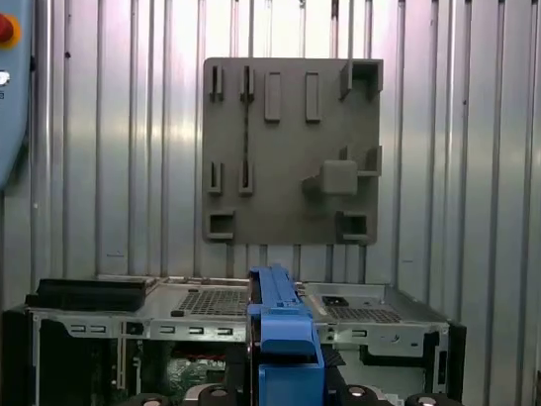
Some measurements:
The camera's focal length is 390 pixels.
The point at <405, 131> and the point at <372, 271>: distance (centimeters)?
roughly 17.4 centimeters
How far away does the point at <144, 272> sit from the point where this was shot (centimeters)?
roughly 46.8 centimeters
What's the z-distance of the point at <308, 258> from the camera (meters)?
roughly 0.475 meters
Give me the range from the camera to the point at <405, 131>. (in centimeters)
roughly 48.2 centimeters
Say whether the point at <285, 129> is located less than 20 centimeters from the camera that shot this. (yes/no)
no
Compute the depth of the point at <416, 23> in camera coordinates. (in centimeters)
roughly 48.3 centimeters
